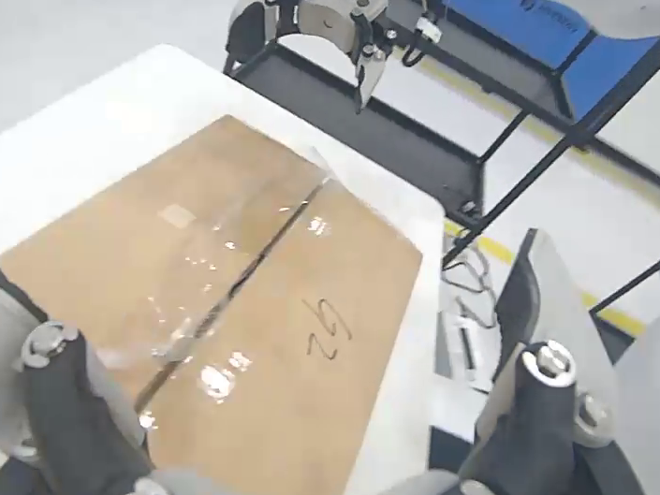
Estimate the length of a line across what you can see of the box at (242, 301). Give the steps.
True size ≈ 24.8 cm
Edges: (140, 170), (358, 449)
Size in the image = √((358 − 140)² + (449 − 170)²) = 354 px
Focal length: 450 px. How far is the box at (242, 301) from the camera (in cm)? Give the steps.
Depth = focal length × true size / size in the image = 450 × 24.8 / 354 = 31.5 cm
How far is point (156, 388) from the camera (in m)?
0.236
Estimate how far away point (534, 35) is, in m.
2.733
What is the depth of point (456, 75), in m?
3.017
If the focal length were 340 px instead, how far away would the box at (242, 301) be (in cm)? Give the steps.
Depth = focal length × true size / size in the image = 340 × 24.8 / 354 = 23.8 cm
